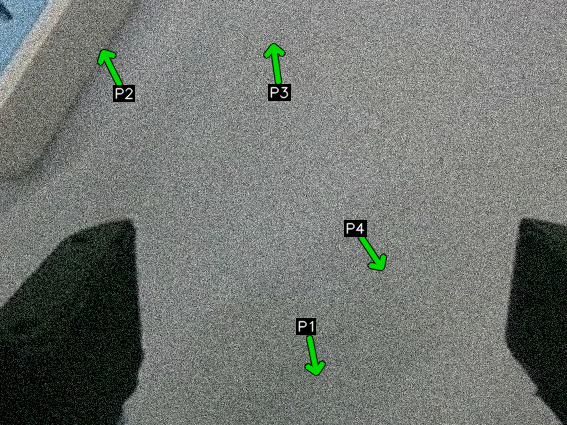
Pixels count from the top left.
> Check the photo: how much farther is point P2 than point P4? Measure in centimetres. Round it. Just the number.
3
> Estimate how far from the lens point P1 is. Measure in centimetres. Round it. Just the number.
16
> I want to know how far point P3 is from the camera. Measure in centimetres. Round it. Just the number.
20
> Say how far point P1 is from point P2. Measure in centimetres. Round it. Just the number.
12
